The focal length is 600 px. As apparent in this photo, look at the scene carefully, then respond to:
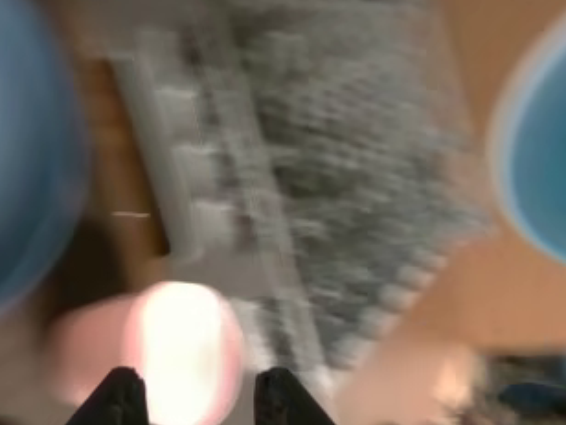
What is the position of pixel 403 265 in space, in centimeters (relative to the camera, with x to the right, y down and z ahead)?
(12.3, 5.5, 65.5)

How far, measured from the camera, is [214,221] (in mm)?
402

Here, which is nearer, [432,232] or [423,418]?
[432,232]

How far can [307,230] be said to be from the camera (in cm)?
59.7

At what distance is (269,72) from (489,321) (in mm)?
598

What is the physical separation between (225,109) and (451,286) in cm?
69.0

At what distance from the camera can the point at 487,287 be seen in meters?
0.968

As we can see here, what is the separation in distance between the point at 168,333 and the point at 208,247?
0.103 metres

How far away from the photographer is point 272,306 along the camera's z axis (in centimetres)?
40.1

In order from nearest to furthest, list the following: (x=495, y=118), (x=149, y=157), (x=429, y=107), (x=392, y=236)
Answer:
(x=149, y=157)
(x=392, y=236)
(x=429, y=107)
(x=495, y=118)

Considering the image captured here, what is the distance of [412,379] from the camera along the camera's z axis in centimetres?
78.9

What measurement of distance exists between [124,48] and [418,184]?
1.412 ft

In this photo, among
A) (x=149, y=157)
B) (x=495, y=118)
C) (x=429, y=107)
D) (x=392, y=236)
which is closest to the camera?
(x=149, y=157)

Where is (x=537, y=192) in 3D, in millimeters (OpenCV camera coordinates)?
(98, -8, 251)

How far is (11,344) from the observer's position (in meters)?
0.318

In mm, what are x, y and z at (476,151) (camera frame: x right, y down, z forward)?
(278, -90, 920)

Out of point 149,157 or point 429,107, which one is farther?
point 429,107

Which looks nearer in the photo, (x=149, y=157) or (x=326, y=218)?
(x=149, y=157)

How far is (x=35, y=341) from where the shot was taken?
0.332m

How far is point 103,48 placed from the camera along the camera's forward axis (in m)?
0.398

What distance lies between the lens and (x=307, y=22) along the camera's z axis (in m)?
0.651

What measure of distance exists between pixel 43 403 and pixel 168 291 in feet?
0.338

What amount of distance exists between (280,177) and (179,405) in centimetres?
30.3
